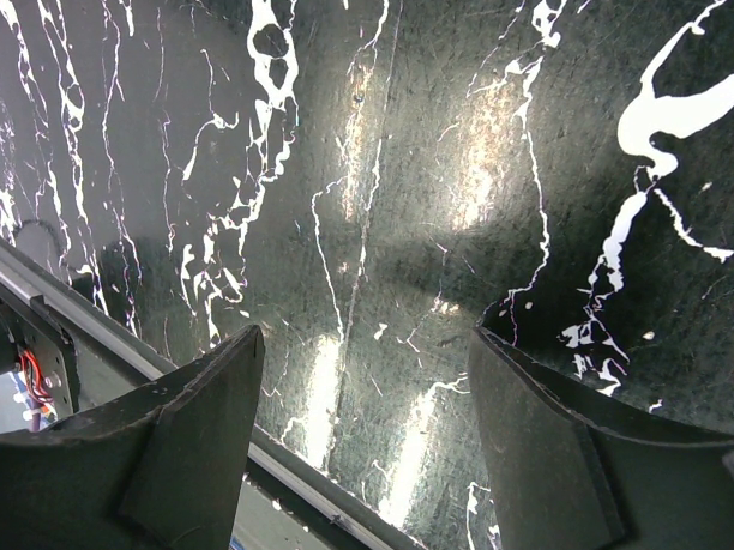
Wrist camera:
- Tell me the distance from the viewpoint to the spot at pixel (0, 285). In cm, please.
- about 41.9 centimetres
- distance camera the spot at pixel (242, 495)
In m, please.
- about 0.270 metres
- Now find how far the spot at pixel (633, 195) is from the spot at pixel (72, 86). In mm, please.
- about 279 millimetres
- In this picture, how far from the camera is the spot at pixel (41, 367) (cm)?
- about 39.4 centimetres
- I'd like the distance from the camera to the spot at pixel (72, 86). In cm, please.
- about 25.5 centimetres
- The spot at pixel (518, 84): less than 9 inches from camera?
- yep
